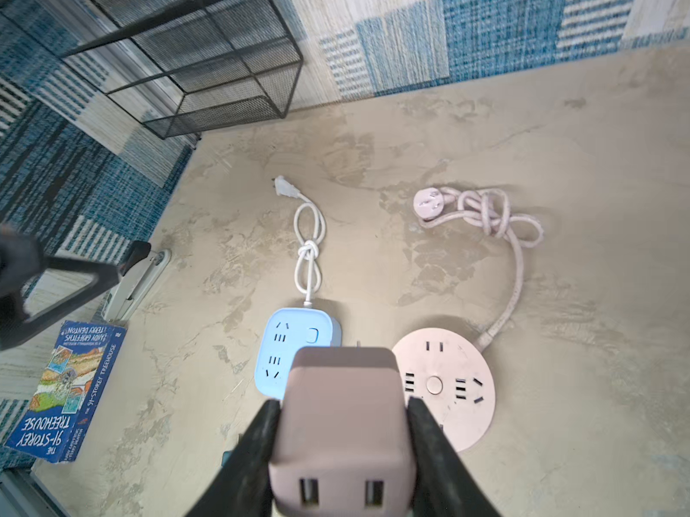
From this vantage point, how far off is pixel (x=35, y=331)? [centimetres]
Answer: ~19.2 cm.
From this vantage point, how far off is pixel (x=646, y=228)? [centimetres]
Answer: ~27.9 cm.
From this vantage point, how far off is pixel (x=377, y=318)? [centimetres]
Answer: ~34.8 cm.
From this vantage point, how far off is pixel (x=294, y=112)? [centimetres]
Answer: ~59.2 cm.
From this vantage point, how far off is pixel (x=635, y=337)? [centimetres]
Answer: ~25.1 cm.
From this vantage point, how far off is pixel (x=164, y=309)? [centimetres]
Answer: ~50.9 cm.
